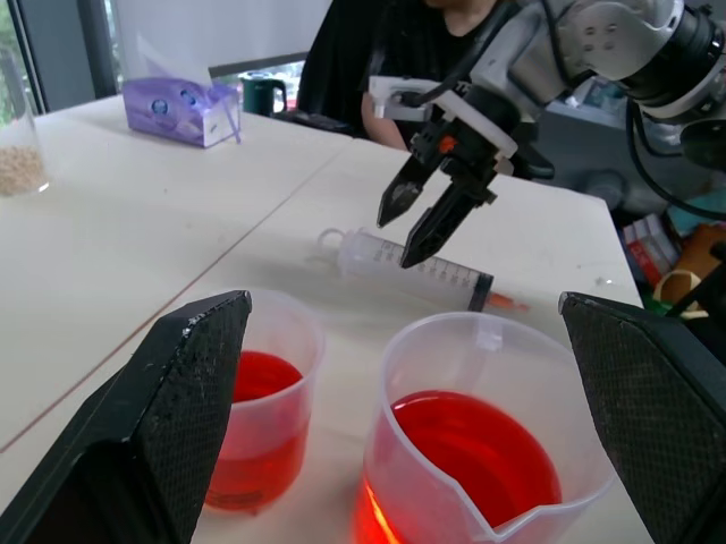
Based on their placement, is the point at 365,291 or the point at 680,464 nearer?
the point at 680,464

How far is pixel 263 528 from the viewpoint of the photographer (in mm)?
221

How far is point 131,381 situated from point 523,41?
31.1 cm

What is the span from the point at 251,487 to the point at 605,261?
46.6 cm

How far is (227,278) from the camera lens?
385 mm

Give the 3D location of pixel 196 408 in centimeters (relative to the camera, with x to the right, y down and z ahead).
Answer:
(-2.7, 2.2, 7.1)

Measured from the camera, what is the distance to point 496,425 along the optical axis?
0.23 m

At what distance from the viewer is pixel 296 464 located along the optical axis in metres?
0.23

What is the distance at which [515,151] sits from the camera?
30.5 cm

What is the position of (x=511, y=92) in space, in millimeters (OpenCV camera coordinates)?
(97, -121, 295)

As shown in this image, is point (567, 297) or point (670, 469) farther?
point (567, 297)

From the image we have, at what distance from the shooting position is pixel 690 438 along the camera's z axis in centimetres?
6.1

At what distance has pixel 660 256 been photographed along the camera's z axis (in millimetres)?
1209

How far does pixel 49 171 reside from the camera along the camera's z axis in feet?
1.65

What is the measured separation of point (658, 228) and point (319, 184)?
111.2cm

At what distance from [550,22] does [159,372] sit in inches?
12.32

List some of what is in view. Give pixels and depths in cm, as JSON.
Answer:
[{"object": "person", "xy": [454, 24], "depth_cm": 90.3}]

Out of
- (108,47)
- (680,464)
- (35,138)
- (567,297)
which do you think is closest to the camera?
(680,464)
